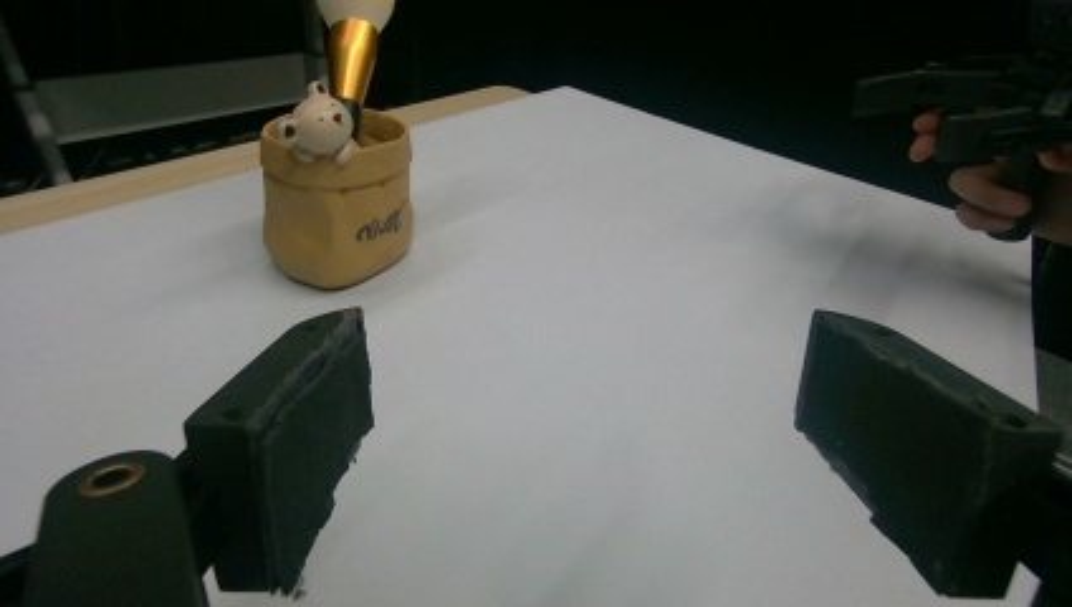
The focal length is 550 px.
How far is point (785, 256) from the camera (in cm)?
40.3
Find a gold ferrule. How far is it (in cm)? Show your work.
Location: (352, 36)
Edges: (329, 60), (372, 60)
Size in the image = 372 − 329 = 43 px
Real size ≈ 2.3 cm
Depth = focal length × real size ÷ size in the image = 550 × 2.3 ÷ 43 = 29.4 cm
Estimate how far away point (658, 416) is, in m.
0.261
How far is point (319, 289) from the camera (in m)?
0.305
